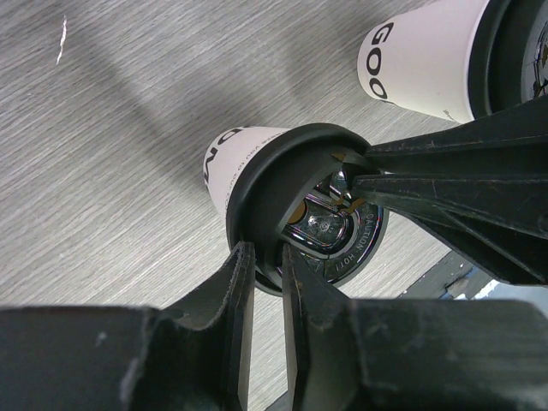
Question: If we only count the gripper's forward direction, how far is the cup near (455, 60) from the fingertips?
Answer: approx. 3.6 in

Question: Say whether the arm needs to shift left or right to align with the cup near (455, 60).
Answer: right

